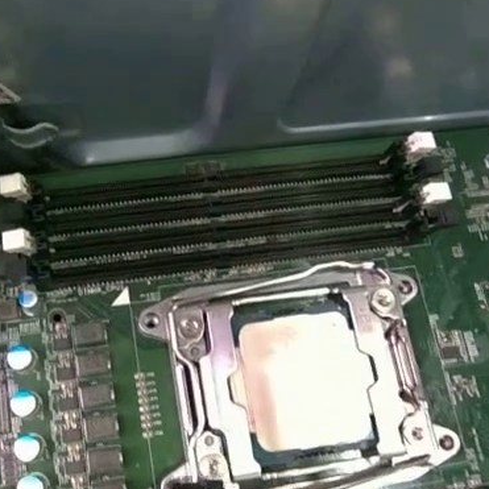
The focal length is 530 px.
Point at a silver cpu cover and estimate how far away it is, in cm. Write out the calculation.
Location: (301, 401)
Endpoints: (179, 408), (415, 364)
Size in the image = √((415 - 179)² + (408 - 364)²) = 240 px
True size ≈ 8.3 cm
Distance = focal length × true size / size in the image = 530 × 8.3 / 240 = 18.3 cm
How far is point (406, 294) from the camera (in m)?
0.19
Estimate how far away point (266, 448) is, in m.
0.17
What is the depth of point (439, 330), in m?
0.19
